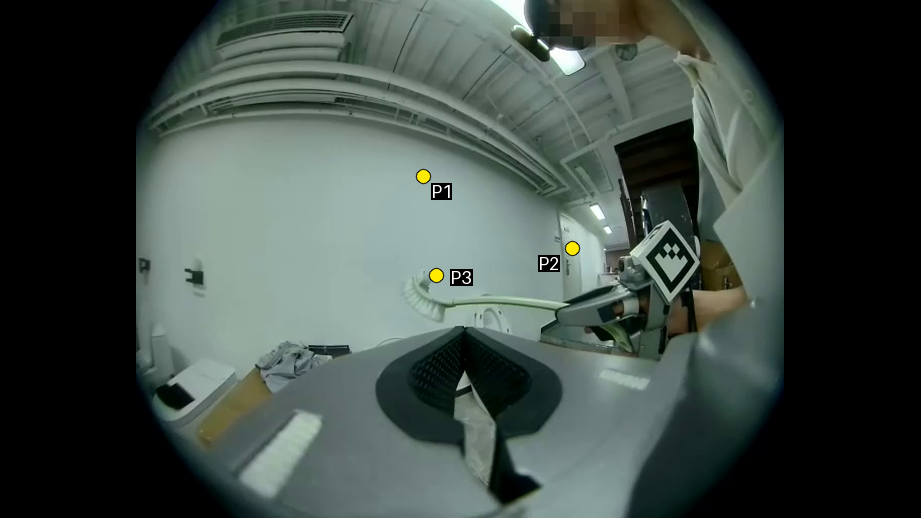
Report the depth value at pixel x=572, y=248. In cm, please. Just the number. 306.6
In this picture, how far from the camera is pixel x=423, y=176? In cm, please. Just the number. 121.8
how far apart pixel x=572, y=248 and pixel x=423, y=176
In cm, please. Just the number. 345.7
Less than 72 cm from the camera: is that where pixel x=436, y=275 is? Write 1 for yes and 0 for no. 0
